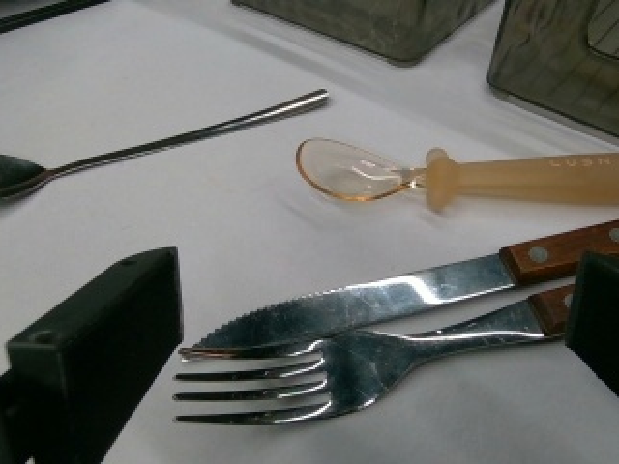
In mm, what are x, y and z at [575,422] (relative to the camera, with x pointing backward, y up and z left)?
(-107, -50, -70)

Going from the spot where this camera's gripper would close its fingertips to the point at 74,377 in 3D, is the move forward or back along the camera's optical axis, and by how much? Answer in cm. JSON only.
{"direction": "back", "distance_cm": 5.6}

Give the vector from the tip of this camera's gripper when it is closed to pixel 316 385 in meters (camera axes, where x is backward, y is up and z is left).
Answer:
(-0.011, -0.038, 0.012)

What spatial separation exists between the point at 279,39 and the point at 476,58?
0.11m

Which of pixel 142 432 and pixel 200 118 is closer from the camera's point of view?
pixel 142 432

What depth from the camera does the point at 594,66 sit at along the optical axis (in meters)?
0.15

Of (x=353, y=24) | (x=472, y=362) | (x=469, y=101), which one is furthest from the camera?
(x=353, y=24)

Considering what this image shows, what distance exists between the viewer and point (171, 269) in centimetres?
7.9

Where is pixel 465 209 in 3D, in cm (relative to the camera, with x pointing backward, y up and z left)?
(-15.4, 0.8, -5.8)

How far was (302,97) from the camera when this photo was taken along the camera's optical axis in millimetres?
205

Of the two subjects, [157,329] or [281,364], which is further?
[281,364]

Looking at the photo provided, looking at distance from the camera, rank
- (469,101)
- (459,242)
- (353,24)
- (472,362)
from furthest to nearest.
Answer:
1. (353,24)
2. (469,101)
3. (459,242)
4. (472,362)

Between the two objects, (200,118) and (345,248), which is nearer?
(345,248)

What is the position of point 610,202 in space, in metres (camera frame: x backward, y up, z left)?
(-0.143, 0.011, -0.107)

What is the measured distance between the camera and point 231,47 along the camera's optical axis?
246mm

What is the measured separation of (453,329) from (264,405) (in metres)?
0.06

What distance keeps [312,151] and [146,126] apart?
0.09 metres

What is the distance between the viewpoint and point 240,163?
0.609 ft

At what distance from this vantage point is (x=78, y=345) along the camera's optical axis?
0.06 m

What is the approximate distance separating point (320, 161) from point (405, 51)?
8.0cm

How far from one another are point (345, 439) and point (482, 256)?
75 millimetres

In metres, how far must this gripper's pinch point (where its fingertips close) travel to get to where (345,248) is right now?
0.04

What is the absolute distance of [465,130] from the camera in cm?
18.0

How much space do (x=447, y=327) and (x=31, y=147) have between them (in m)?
0.21

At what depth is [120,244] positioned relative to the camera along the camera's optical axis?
0.17 m

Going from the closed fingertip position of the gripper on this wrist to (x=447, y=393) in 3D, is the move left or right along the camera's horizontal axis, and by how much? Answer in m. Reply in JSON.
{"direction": "right", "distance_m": 0.024}

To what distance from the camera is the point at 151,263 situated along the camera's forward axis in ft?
0.25
